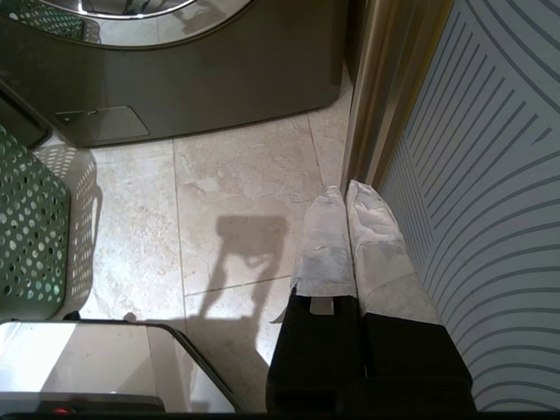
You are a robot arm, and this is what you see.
The surface at <515, 341> is at a depth of 23.0 centimeters.
The distance from the surface at <344, 27> to the surface at <46, 308> is 83.0 centimeters.
The real-world distance between the surface at <515, 341> and the surface at <509, 301> is approximately 2.6 centimeters.
The camera is separated from the surface at <301, 96> by 88.7 centimeters.
The range from the camera to the surface at <467, 247> is 28.2 centimeters.
Seen from the camera, the surface at <509, 301> lies at a depth of 23.2 centimeters.
Seen from the camera, the surface at <240, 199> lies at a depth of 90.3 centimeters.
